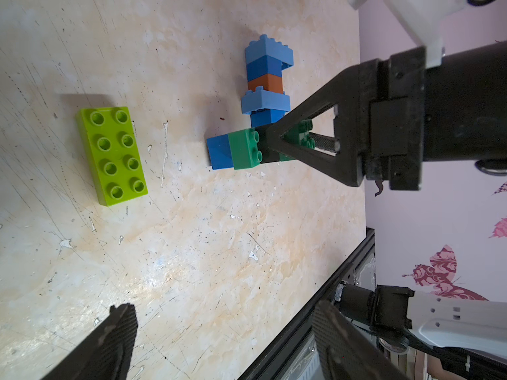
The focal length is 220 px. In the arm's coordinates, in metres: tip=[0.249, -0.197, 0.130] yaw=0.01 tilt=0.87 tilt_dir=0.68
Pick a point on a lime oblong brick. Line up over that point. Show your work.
Lime oblong brick: pixel (113, 154)
Spot straight below the gripper: (124, 260)
Gap right in the picture ~ -0.015 m
Gap up in the picture ~ 0.076 m
Picture right, in the arm's axes = (cos(yaw), sin(yaw)) = (cos(0.01), sin(0.01)) = (1.000, 0.010)
Picture up, in the arm's axes = (-sin(yaw), cos(yaw)) = (-0.010, 1.000)
Move = gap right * picture right + gap up * picture up = -0.015 * (1.000, 0.010) + 0.076 * (-0.010, 1.000) = (-0.016, 0.076) m
New position = tip + move = (0.249, -0.197) + (-0.016, 0.076) = (0.233, -0.121) m
Distance to move = sqrt((-0.016)**2 + 0.076**2) = 0.078 m
Lined up already (within 0.02 m)? 0.078 >= 0.02, so no
